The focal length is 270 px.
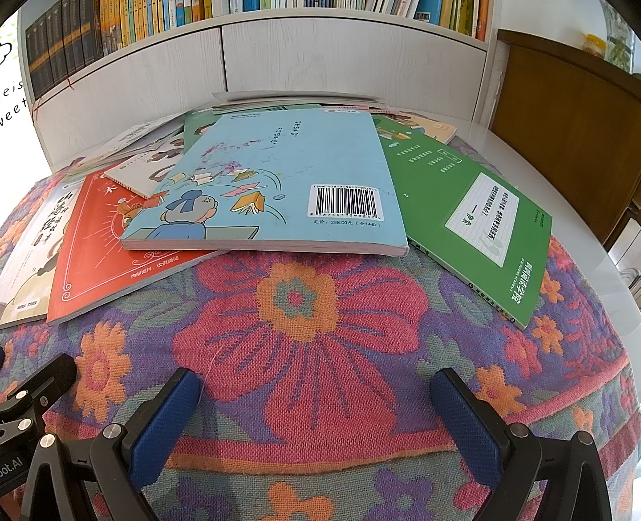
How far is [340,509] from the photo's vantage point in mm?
66

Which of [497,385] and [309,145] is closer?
[497,385]

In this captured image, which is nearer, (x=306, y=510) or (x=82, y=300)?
(x=306, y=510)

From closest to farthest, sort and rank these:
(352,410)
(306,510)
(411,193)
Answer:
(306,510) → (352,410) → (411,193)

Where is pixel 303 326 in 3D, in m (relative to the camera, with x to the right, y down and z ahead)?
(-0.008, 0.029, 0.120)

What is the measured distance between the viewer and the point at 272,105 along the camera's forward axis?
304 mm

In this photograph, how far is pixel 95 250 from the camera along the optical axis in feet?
0.47

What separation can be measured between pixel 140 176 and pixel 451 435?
0.29 metres

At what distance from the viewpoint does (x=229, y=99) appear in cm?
32.6

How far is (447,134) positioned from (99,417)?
40.9 centimetres

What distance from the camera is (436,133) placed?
0.948 feet

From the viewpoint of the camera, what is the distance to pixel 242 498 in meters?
0.07

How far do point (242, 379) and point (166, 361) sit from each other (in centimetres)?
3.9

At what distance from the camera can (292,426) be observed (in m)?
0.09

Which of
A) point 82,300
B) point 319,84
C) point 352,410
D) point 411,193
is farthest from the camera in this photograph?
point 319,84

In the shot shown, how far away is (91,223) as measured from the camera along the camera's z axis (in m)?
0.17

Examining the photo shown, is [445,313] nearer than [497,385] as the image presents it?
No

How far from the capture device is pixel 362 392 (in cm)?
10.0

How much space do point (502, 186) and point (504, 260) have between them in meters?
0.11

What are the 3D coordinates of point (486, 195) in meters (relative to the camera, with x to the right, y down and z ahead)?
(0.140, -0.058, 0.197)

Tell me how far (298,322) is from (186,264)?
0.07 meters

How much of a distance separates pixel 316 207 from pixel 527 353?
0.474 feet

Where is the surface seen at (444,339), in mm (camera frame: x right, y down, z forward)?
(59, 36, 117)
